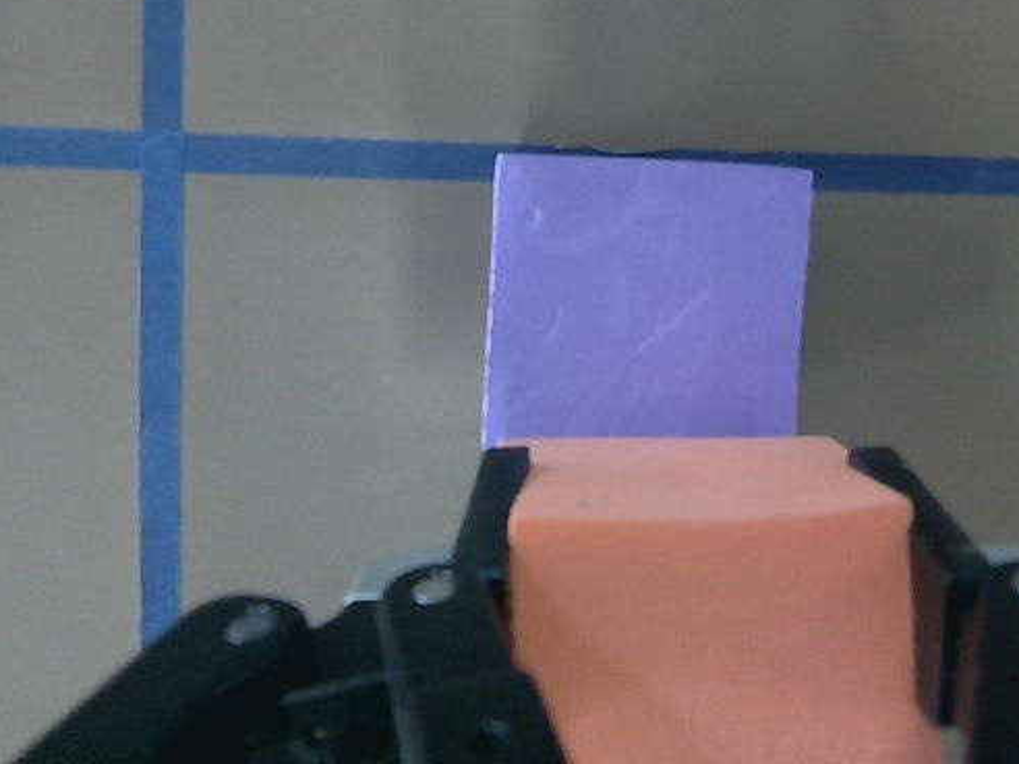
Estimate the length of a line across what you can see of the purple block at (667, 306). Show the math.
True size ≈ 6.1 cm
Edge pixels: (488, 298), (803, 313)
Size in pixels = √((803 − 488)² + (313 − 298)²) = 315 px
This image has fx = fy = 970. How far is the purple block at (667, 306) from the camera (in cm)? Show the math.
Distance = focal length × true size ÷ size in pixels = 970 × 6.1 ÷ 315 = 18.8 cm
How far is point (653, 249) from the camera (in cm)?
18.7
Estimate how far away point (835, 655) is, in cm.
12.3
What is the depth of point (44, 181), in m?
0.238
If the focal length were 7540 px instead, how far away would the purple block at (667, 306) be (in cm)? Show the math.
Distance = focal length × true size ÷ size in pixels = 7540 × 6.1 ÷ 315 = 146.0 cm
